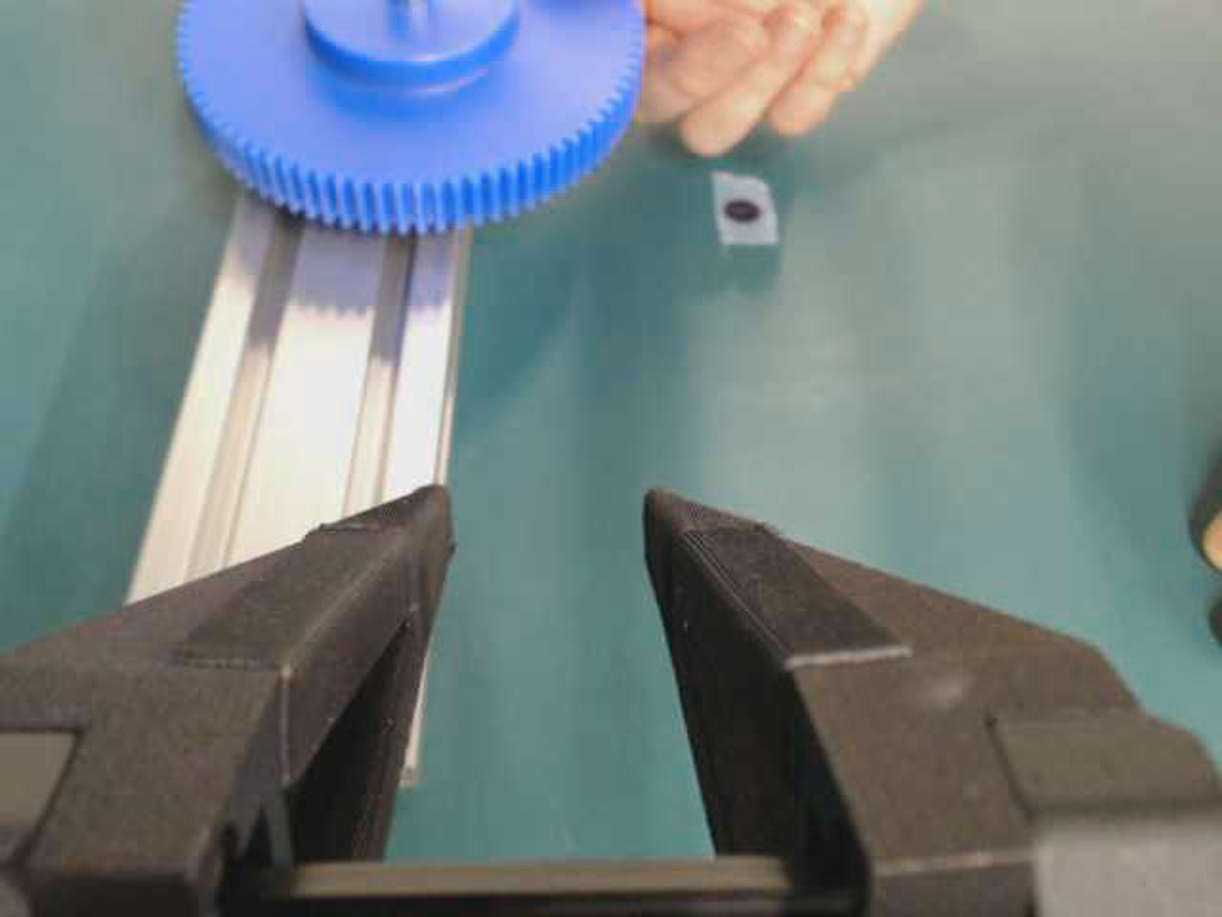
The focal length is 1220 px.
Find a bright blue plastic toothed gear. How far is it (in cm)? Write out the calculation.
Location: (379, 115)
Opposite edges: (199, 116), (631, 116)
Apparent span = 631 - 199 = 432 px
Real span ~ 10.8 cm
Distance from the camera = focal length * real span / apparent span = 1220 * 10.8 / 432 = 30.5 cm
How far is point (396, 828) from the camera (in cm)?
25.7
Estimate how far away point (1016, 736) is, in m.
0.094
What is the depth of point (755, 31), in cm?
33.6
